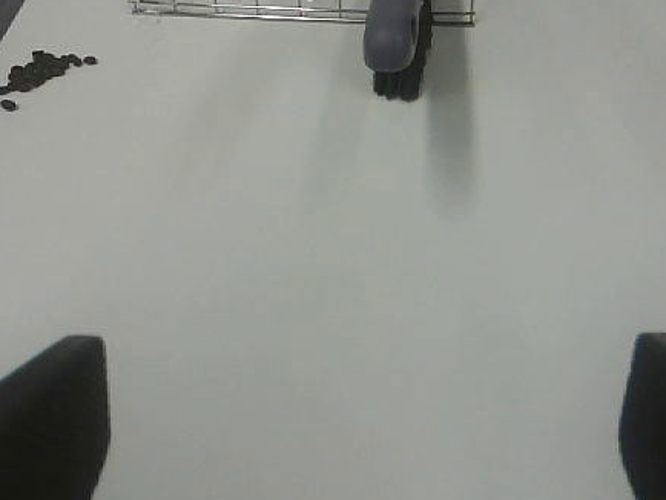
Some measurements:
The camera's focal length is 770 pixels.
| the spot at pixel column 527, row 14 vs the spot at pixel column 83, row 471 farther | the spot at pixel column 527, row 14 |
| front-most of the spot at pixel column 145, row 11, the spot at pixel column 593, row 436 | the spot at pixel column 593, row 436 |
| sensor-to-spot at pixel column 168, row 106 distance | 573 mm |
